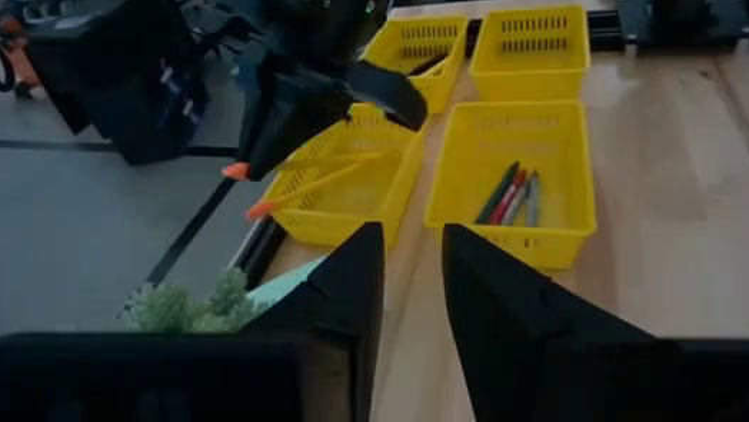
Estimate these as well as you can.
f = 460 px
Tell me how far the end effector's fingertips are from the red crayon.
roughly 291 mm
